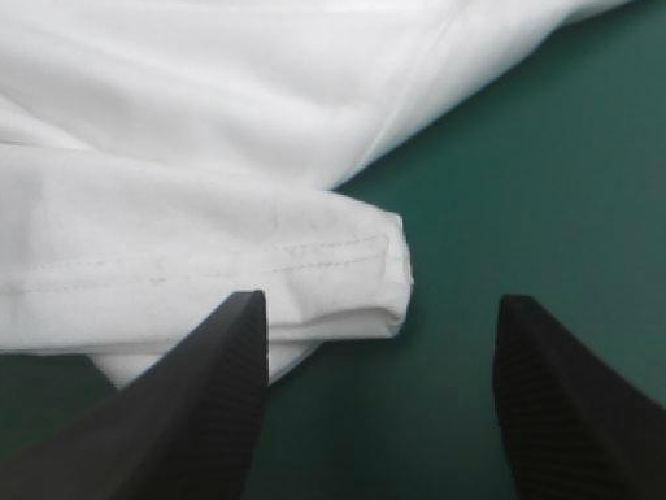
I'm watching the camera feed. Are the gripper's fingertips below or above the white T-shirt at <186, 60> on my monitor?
below
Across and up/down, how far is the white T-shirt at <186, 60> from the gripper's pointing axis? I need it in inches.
2.4in left / 1.3in up
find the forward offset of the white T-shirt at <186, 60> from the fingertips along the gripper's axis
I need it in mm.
99mm
